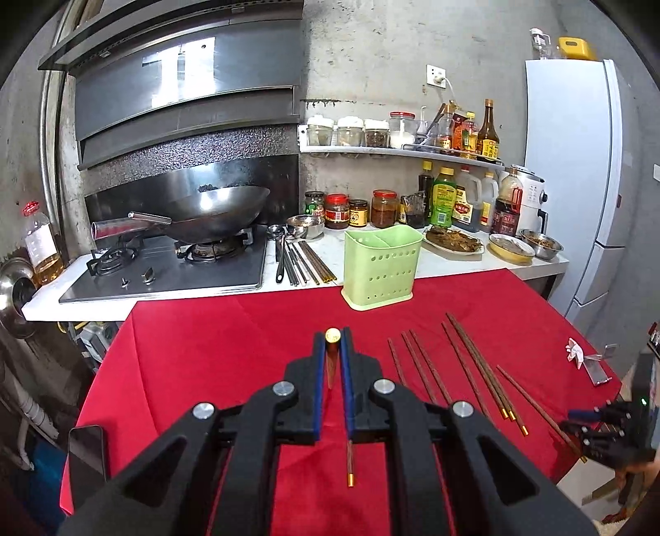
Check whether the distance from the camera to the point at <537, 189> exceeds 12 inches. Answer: yes
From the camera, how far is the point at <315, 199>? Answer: 84.5 centimeters
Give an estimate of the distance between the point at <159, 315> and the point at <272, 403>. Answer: 51.9 centimeters
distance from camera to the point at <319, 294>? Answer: 53.2 centimeters
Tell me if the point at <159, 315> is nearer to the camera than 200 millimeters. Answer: no
